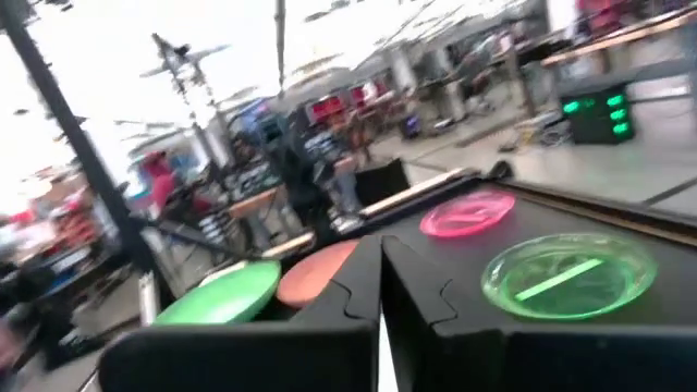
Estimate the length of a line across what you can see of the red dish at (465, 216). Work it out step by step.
Physical size ≈ 16.8 cm
Opposite edges: (421, 230), (514, 199)
Size in pixels = √((514 − 421)² + (230 − 199)²) = 98 px
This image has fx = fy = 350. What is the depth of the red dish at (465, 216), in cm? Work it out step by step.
Distance from the camera = focal length × physical size ÷ size in pixels = 350 × 16.8 ÷ 98 = 60.0 cm
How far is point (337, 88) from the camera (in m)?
4.779
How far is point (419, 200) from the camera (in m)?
0.779
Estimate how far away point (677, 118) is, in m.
3.014
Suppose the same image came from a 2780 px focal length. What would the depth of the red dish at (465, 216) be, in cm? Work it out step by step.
Distance from the camera = focal length × physical size ÷ size in pixels = 2780 × 16.8 ÷ 98 = 476.6 cm
